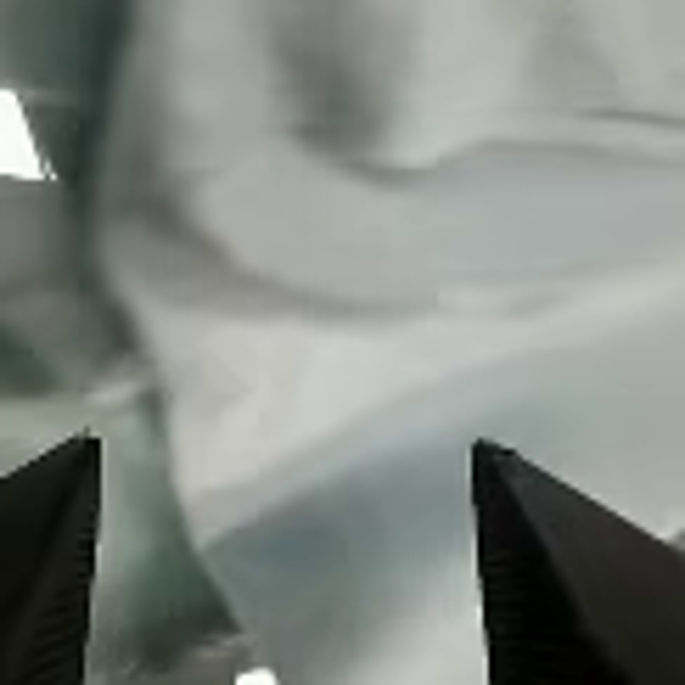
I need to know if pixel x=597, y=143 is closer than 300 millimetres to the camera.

yes

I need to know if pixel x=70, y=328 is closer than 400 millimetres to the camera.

yes

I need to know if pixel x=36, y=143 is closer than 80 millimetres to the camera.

no

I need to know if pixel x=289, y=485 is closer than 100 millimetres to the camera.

no

